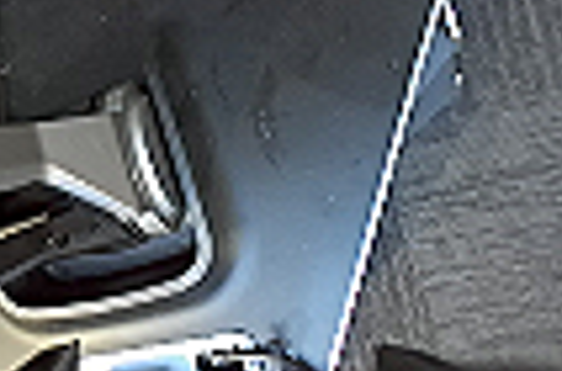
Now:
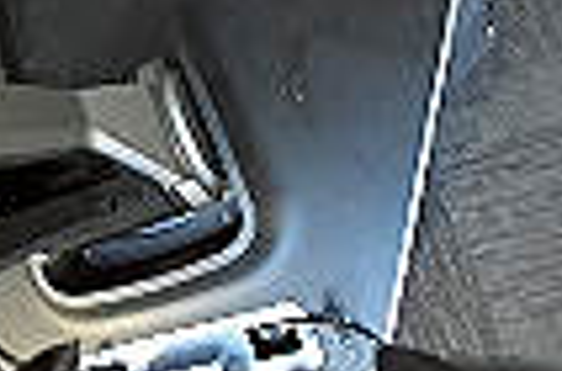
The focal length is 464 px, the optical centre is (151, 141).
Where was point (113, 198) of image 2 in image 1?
[64, 234]
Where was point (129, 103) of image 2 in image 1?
[91, 136]
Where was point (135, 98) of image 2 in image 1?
[98, 129]
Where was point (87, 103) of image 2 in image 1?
[45, 139]
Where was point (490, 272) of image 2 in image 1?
[441, 305]
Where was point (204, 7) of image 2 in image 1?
[180, 32]
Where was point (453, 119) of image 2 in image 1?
[419, 153]
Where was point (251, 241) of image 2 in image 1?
[208, 268]
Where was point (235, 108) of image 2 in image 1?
[201, 138]
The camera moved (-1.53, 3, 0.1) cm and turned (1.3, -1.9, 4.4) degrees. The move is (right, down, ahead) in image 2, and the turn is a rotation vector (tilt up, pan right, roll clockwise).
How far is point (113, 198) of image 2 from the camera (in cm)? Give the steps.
In image 1: (64, 234)
Lens distortion: small
Corrected for the turn = (64, 234) rotated by (-1.3, 1.9, -4.4) degrees = (87, 250)
Shift in y = 250 - 198 = 52 px
Pixels from centre = 250 - 141 = 109 px
Depth = (focal length · move down - pixels from centre · move ahead) / shift = (464 · 3 - 109 · 0.1) / 52 = (1392 - 10.9) / 52 = 1381.1 / 52 = 26.6 cm
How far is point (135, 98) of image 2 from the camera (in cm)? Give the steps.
In image 1: (98, 129)
Lens distortion: small
Corrected for the turn = (98, 129) rotated by (-1.3, 1.9, -4.4) degrees = (113, 143)
Shift in y = 143 - 98 = 45 px
Pixels from centre = 143 - 141 = 2 px
Depth = (focal length · move down - pixels from centre · move ahead) / shift = (464 · 3 - 2 · 0.1) / 45 = (1392 - 0.2) / 45 = 1391.8 / 45 = 30.9 cm
